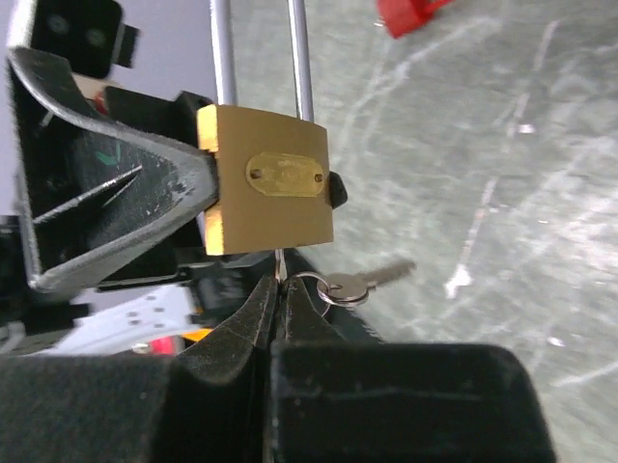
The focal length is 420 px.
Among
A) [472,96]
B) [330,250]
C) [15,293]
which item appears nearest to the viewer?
[15,293]

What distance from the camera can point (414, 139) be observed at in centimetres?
35.3

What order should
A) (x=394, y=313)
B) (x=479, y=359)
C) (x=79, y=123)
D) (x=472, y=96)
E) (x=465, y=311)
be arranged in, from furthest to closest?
(x=394, y=313)
(x=465, y=311)
(x=472, y=96)
(x=79, y=123)
(x=479, y=359)

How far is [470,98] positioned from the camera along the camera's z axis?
0.984ft

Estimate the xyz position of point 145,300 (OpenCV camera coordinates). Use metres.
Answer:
(-0.194, 0.082, 0.492)

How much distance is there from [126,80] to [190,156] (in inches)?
23.27

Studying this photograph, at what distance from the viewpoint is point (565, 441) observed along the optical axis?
29.1cm

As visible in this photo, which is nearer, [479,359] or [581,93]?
[479,359]

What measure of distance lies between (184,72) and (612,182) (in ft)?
1.979

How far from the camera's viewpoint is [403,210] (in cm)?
38.3

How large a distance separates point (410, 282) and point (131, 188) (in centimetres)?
30.3

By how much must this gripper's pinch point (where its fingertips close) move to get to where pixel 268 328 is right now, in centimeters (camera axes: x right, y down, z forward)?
(0.0, 0.4, -5.4)

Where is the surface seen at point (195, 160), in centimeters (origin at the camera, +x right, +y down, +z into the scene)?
(-3.3, -2.1, 12.1)

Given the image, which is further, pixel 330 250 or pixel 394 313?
pixel 330 250

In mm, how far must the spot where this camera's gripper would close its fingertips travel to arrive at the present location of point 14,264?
166

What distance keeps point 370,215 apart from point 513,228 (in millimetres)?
156

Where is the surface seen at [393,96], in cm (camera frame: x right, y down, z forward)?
(7.3, -11.7, 36.4)

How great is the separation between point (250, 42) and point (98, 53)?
15.37 inches

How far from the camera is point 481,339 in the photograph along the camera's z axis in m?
0.336

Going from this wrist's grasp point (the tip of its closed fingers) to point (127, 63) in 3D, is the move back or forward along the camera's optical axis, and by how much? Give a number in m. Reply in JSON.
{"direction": "forward", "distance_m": 0.086}

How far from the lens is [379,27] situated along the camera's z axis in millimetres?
360

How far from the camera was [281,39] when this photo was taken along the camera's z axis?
0.501 m

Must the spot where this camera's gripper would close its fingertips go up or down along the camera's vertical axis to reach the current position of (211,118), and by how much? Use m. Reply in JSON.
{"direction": "up", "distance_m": 0.052}

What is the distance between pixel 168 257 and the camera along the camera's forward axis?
0.625 ft

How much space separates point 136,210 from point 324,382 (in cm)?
12.2

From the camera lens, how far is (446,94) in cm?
31.6

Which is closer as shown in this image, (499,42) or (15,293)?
(15,293)
